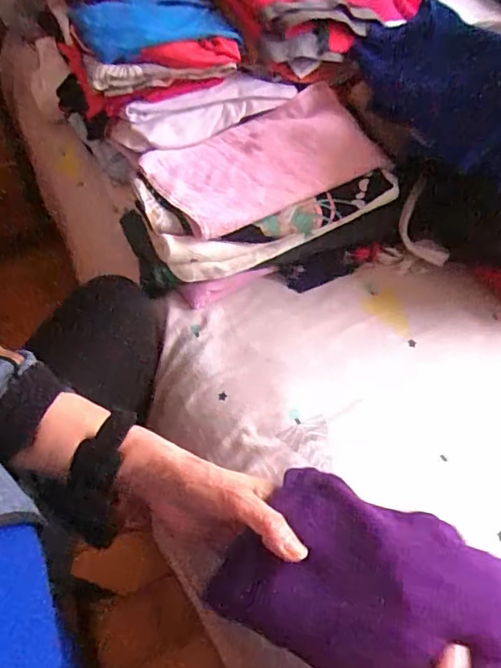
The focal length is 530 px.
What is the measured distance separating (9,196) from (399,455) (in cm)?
90.5

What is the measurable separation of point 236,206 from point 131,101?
20.8 cm

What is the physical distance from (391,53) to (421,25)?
0.053m

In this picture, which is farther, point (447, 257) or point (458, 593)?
point (447, 257)

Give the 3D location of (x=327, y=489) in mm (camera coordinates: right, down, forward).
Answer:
(59, 117, 408)

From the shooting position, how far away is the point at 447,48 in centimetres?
71.1

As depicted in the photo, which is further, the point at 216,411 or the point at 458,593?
the point at 216,411

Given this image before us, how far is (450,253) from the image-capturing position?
2.319 feet

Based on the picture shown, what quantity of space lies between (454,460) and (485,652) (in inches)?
9.39

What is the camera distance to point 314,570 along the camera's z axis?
0.376 metres

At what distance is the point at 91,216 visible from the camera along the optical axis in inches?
33.37

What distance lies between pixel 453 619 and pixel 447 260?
0.474 m

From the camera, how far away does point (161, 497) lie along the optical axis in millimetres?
411

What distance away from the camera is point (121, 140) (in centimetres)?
68.6

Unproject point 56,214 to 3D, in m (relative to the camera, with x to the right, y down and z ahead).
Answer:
(-0.349, -0.215, 0.949)

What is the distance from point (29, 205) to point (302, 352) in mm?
734

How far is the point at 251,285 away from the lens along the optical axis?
2.235 ft

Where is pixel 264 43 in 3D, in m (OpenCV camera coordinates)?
(0.019, -0.385, 0.691)

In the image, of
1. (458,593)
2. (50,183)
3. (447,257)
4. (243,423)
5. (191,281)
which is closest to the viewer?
(458,593)

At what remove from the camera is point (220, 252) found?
2.061ft

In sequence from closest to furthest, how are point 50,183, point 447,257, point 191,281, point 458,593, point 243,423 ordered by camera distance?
1. point 458,593
2. point 243,423
3. point 191,281
4. point 447,257
5. point 50,183

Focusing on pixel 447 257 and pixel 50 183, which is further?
pixel 50 183

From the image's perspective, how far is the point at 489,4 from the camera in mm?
1304
